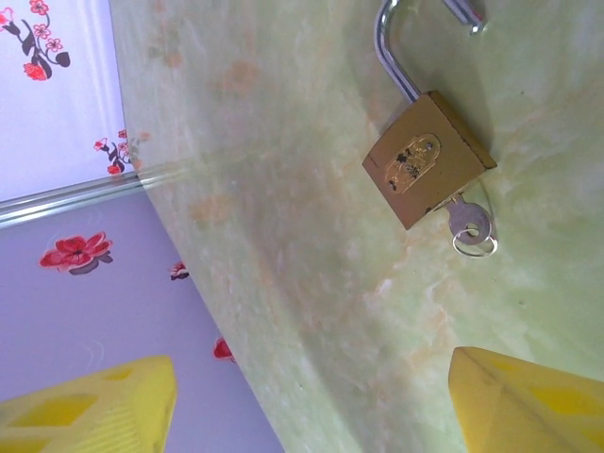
Left or right: where is the padlock relative to the jaws? Return JSON.
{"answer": "right"}
Along the gripper's forward direction, how far do the fingertips have left to the padlock (centimetres)? Return JSON.
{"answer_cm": 7.6}
End effector frame, image vertical: up or down toward the padlock? Return JSON.
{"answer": "up"}
